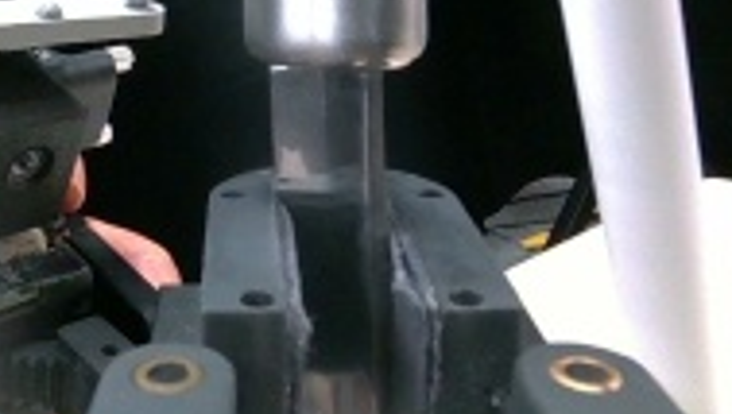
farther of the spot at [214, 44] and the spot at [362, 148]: The spot at [214, 44].
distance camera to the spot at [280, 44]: 89 mm.
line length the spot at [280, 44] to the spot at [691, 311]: 119 mm.
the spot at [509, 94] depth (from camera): 1613 mm.
